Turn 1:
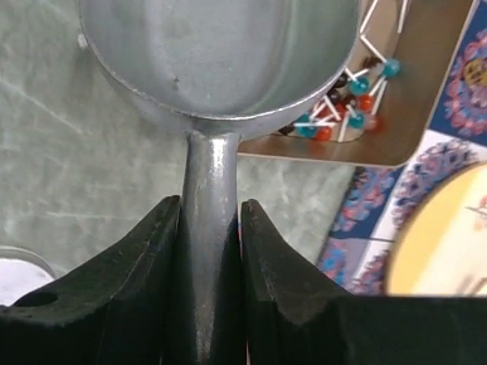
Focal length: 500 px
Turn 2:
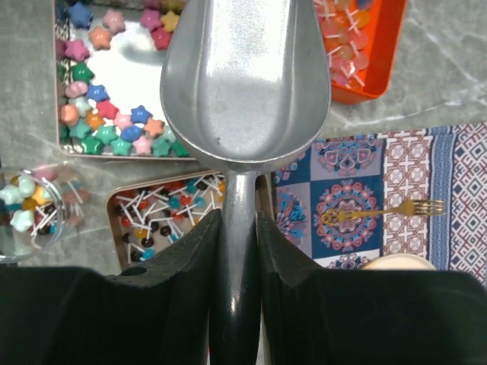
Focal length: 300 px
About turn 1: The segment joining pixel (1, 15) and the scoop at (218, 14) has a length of 16.8 centimeters.
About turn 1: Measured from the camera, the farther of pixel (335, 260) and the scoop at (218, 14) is pixel (335, 260).
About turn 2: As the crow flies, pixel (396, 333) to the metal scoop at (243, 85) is 15.0 centimeters.
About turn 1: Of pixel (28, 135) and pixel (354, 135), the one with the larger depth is pixel (354, 135).
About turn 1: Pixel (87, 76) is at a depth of 29.5 centimeters.
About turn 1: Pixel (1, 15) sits 26.0 centimeters from the camera.
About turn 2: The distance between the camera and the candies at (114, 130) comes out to 34.6 centimeters.
